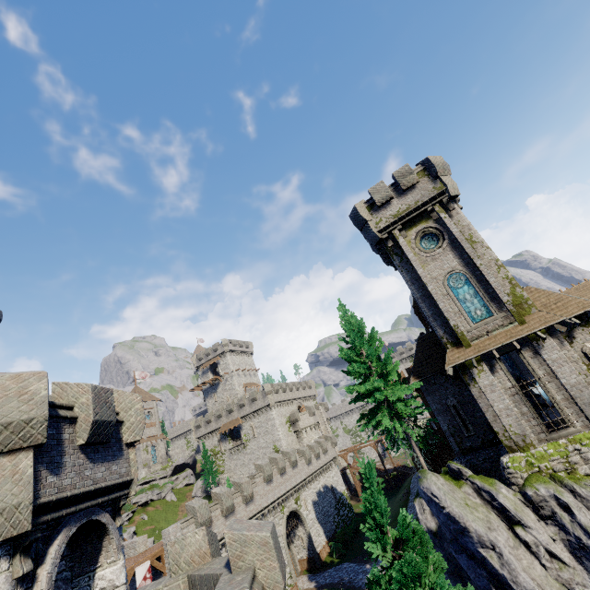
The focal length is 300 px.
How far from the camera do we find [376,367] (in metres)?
21.4

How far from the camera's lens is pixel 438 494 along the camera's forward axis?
16.8 m

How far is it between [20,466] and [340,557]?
39.2 m

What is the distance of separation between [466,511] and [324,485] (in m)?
31.9

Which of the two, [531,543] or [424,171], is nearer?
[531,543]

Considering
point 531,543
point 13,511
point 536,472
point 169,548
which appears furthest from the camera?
point 536,472

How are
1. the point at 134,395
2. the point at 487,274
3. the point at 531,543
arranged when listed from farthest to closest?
1. the point at 487,274
2. the point at 531,543
3. the point at 134,395

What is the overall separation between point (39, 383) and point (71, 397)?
2110 mm

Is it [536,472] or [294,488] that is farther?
[294,488]

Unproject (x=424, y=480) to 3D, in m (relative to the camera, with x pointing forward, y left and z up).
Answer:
(17.64, -7.75, -11.11)

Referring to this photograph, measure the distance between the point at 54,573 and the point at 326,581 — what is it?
3318cm

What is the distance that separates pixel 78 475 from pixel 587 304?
27891 millimetres

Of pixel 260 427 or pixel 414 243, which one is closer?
pixel 414 243

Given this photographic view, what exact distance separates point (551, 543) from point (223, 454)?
54.5m

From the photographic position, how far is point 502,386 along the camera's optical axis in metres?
18.2

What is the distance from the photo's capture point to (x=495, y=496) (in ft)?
51.8

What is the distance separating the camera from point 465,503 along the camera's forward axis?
16.1 m

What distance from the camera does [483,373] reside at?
18.6 metres

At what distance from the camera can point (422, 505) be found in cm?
2311

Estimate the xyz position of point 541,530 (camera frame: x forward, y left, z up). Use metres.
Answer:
(14.48, -12.10, -11.56)

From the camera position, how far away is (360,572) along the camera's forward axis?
2905cm

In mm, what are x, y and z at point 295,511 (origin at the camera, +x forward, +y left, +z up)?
(34844, -54, -25534)

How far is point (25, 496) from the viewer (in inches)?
267
